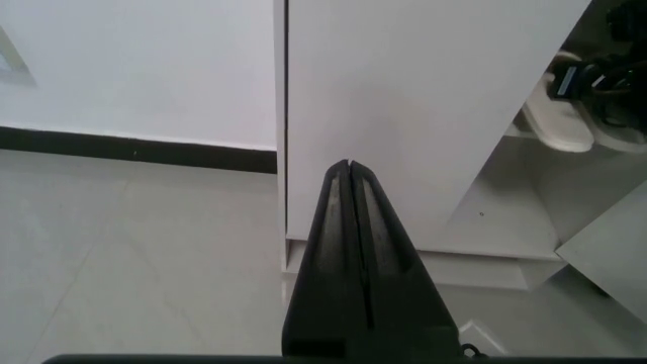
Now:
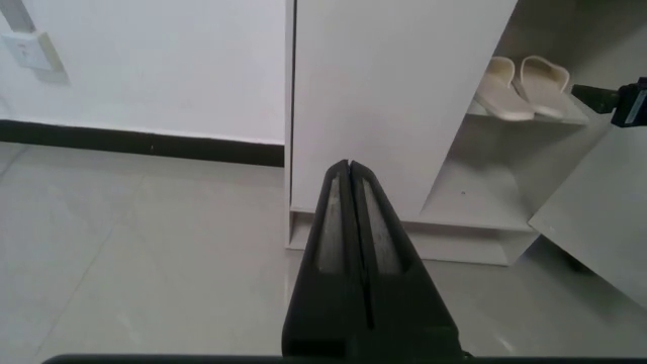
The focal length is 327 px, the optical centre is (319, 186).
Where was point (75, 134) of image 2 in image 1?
[47, 139]
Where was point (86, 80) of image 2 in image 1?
[53, 80]
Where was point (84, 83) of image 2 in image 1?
[51, 83]
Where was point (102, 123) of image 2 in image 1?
[77, 127]
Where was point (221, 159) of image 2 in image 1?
[211, 166]
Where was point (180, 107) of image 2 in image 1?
[162, 111]
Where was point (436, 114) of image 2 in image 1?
[461, 143]
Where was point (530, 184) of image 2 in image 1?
[561, 208]
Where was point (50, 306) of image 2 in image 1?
[14, 344]
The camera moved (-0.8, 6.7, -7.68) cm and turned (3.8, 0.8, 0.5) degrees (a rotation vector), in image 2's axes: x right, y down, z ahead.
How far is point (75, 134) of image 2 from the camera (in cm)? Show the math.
Match in image 1: (47, 139)
Lens distortion: small
Corrected for the turn = (47, 139) rotated by (-3.8, -0.8, -0.5) degrees = (41, 163)
Parallax in x = 41 - 75 = -34 px
Pixels from centre = 41 - 319 = -278 px
Depth = (focal length · move right - pixels from centre · move ahead) / parallax = (327 · (-0.8) - (-278) · (-7.68)) / (-34) = (-261.6 - 2135.04) / (-34) = -2396.64 / (-34) = 70.5 cm
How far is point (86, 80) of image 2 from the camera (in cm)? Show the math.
Match in image 1: (53, 80)
Lens distortion: small
Corrected for the turn = (53, 80) rotated by (-3.8, -0.8, -0.5) degrees = (50, 105)
Parallax in x = 50 - 86 = -36 px
Pixels from centre = 50 - 319 = -269 px
Depth = (focal length · move right - pixels from centre · move ahead) / parallax = (327 · (-0.8) - (-269) · (-7.68)) / (-36) = (-261.6 - 2065.92) / (-36) = -2327.52 / (-36) = 64.7 cm
